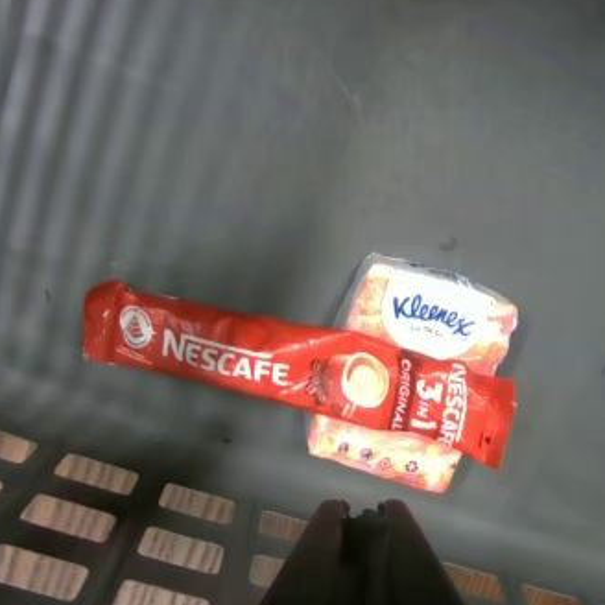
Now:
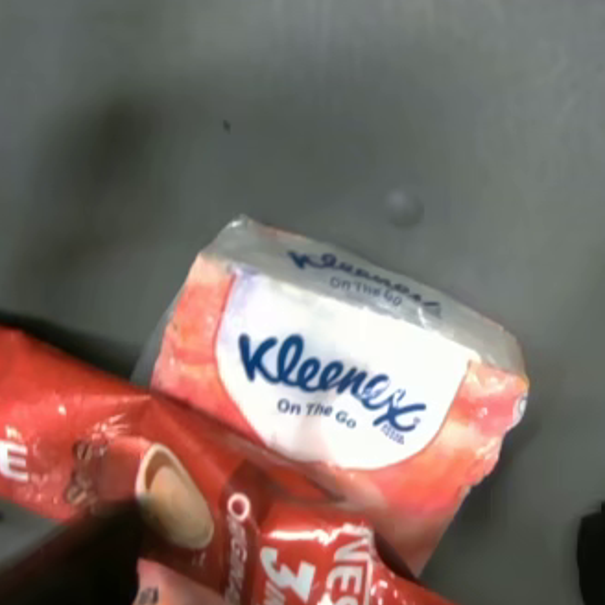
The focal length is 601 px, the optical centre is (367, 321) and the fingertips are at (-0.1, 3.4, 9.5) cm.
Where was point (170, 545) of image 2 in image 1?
[362, 407]
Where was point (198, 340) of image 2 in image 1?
[373, 303]
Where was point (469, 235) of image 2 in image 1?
[478, 250]
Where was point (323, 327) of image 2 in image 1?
[428, 290]
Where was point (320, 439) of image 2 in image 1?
[429, 345]
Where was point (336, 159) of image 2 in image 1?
[415, 221]
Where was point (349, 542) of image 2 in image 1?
[455, 371]
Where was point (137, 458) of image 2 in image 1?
[343, 364]
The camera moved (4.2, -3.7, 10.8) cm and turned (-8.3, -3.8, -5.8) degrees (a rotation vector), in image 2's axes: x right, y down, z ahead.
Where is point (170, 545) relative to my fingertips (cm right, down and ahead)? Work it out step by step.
Same point in image 1: (362, 407)
Lens distortion: small
With the camera's turn undone = (362, 407) rotated by (8.3, 3.8, 5.8) degrees = (398, 321)
Parallax in x = 398 − 170 = 228 px
Pixels from centre = 398 − 367 = 31 px
Depth = (focal length × move right − pixels from centre × move ahead) / parallax = (601 × 4.2 − 31 × 10.8) / 228 = (2524.2 − 334.8) / 228 = 2189.4 / 228 = 9.6 cm
Right of the camera = (x − centre x) × depth / focal length = (170 − 367) × 9.6 / 601 = -3.1 cm
Down from the camera = (y − centre y) × depth / focal length = (545 − 321) × 9.6 / 601 = 3.6 cm
From the fingertips = (right, down, depth) − fingertips = (-3.1, 3.6, 9.6) − (-0.1, 3.4, 9.5) = (-3.0, 0.2, 0.1) cm
Would closing now pinch that exact spot? maybe
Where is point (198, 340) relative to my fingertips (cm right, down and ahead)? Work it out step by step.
Same point in image 1: (373, 303)
Lens distortion: small
With the camera's turn undone = (373, 303) rotated by (8.3, 3.8, 5.8) degrees = (420, 218)
Parallax in x = 420 − 198 = 222 px
Pixels from centre = 420 − 367 = 53 px
Depth = (focal length × move right − pixels from centre × move ahead) / parallax = (601 × 4.2 − 53 × 10.8) / 222 = (2524.2 − 572.4) / 222 = 1951.8 / 222 = 8.8 cm
Right of the camera = (x − centre x) × depth / focal length = (198 − 367) × 8.8 / 601 = -2.5 cm
Down from the camera = (y − centre y) × depth / focal length = (340 − 321) × 8.8 / 601 = 0.3 cm
From the fingertips = (right, down, depth) − fingertips = (-2.5, 0.3, 8.8) − (-0.1, 3.4, 9.5) = (-2.4, -3.1, -0.7) cm
Would closing now pinch that exact spot? no
